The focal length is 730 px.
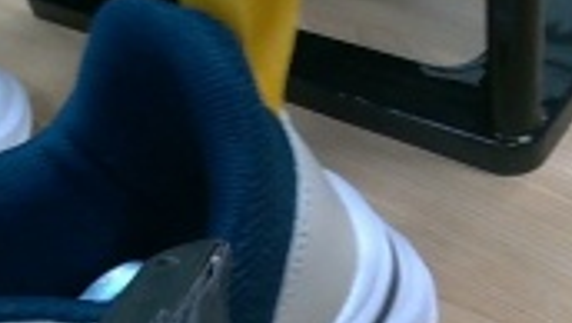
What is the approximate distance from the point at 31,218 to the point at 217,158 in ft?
0.172

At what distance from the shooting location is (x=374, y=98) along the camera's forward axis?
0.848 feet

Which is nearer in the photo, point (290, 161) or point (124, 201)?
point (290, 161)

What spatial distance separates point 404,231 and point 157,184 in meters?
0.091

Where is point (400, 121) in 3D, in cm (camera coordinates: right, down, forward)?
(4.0, -1.3, 25.1)

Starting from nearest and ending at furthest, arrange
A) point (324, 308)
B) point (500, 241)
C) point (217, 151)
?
point (217, 151)
point (324, 308)
point (500, 241)

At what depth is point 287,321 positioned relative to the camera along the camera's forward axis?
0.144 meters

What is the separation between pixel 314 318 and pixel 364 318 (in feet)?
0.055

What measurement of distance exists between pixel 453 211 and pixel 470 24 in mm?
102

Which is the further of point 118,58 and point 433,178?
point 433,178

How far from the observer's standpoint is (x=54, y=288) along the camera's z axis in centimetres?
17.0

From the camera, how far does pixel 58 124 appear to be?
0.161 meters

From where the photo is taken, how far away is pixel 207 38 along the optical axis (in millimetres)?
134

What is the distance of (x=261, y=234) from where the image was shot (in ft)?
0.434

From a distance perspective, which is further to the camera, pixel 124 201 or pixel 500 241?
pixel 500 241

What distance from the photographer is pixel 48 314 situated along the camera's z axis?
0.111 meters

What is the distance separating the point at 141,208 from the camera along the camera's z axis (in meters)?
0.169

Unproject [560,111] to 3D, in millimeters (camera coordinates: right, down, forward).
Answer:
(90, -16, 233)

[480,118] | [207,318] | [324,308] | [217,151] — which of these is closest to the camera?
[207,318]

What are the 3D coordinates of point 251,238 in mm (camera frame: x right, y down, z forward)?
(-6, 14, 131)

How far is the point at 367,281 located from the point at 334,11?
0.183 m

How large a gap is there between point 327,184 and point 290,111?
12.1 centimetres

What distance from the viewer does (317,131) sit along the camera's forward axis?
269 millimetres
